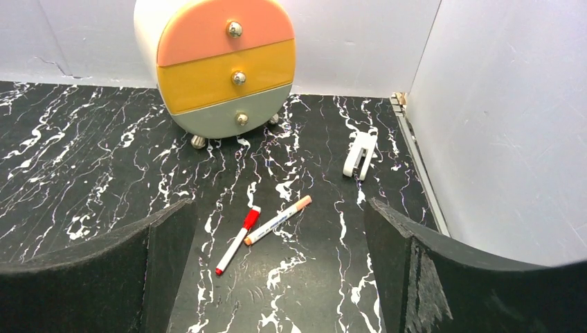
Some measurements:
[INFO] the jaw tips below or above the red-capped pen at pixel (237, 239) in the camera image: above
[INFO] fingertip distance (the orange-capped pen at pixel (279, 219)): 11.8 inches
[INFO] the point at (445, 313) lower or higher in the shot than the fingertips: lower
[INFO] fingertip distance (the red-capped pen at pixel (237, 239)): 11.3 inches
